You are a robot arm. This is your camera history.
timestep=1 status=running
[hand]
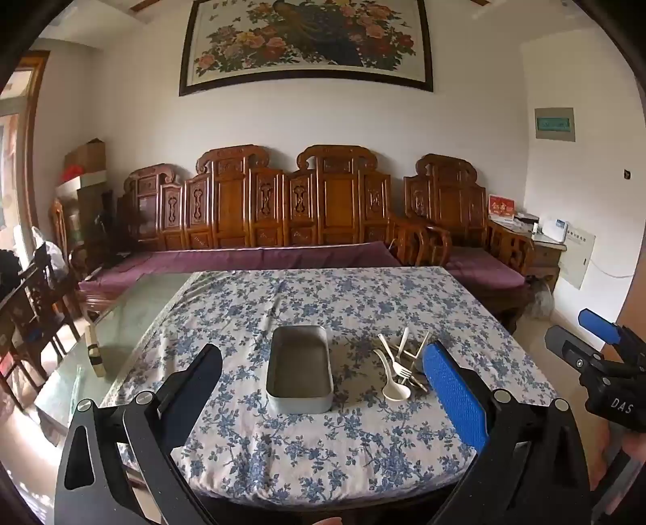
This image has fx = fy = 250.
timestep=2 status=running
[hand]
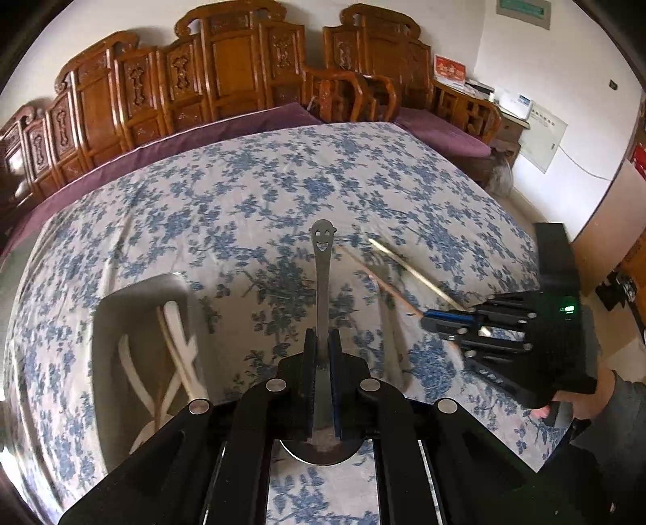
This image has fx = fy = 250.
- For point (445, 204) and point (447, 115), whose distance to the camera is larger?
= point (447, 115)
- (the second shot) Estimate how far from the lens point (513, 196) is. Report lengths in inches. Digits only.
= 53.8
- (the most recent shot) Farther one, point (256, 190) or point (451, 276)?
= point (256, 190)
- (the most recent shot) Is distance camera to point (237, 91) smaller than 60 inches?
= Yes
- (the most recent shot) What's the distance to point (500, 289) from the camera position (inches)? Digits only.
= 11.1
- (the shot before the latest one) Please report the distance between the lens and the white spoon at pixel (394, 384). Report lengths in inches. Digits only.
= 18.3
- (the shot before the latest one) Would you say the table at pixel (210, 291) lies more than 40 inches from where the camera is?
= No
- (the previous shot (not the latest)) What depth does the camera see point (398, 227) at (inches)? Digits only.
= 55.3
